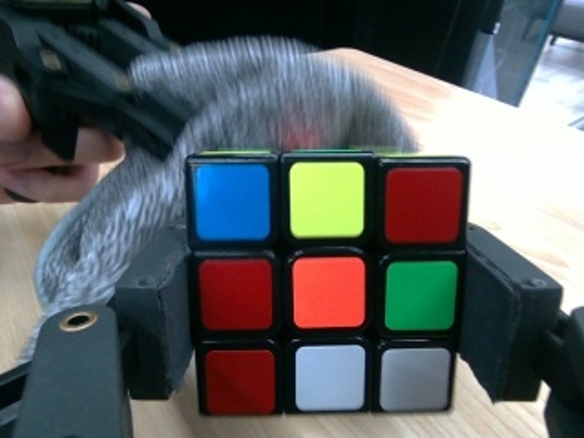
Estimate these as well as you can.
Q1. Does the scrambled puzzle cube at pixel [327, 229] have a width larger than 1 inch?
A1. Yes

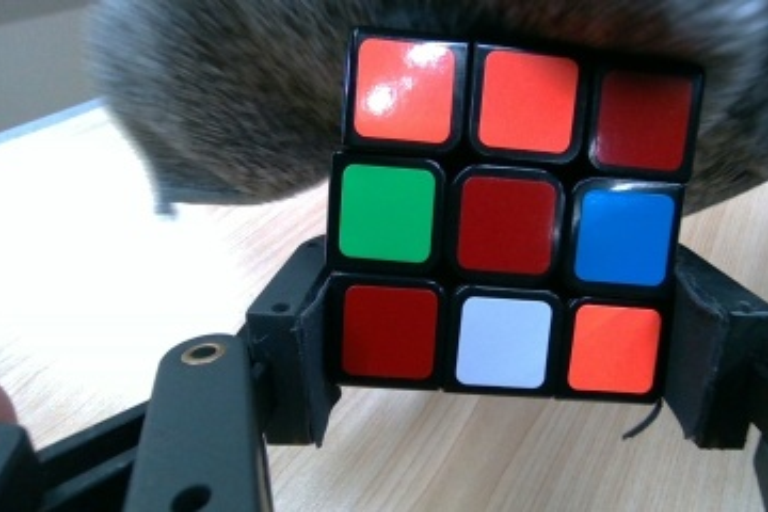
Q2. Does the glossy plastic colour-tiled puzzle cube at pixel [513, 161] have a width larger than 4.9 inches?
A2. No

